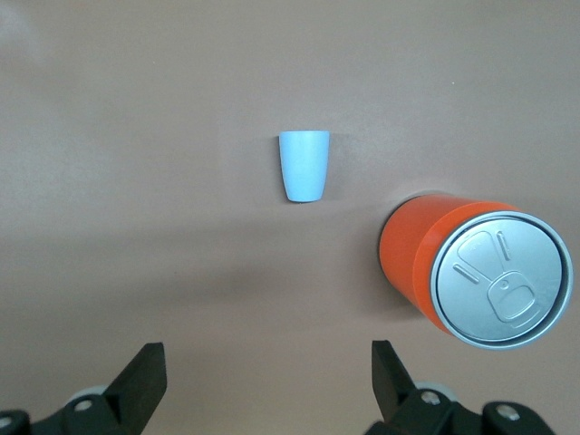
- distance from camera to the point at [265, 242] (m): 0.605
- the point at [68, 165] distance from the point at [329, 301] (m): 0.504
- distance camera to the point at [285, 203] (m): 0.598
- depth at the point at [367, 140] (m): 0.585
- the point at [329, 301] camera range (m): 0.617
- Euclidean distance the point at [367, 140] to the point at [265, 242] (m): 0.243
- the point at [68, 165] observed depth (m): 0.589
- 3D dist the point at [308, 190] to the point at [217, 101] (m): 0.214
